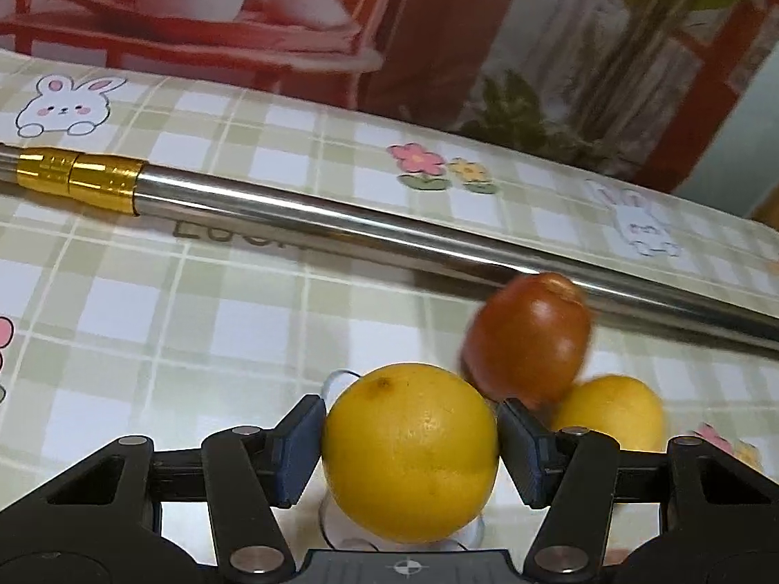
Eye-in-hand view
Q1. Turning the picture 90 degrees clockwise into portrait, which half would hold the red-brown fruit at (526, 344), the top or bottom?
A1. Bottom.

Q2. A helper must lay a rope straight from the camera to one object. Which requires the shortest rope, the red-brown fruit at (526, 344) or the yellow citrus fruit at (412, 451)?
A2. The yellow citrus fruit.

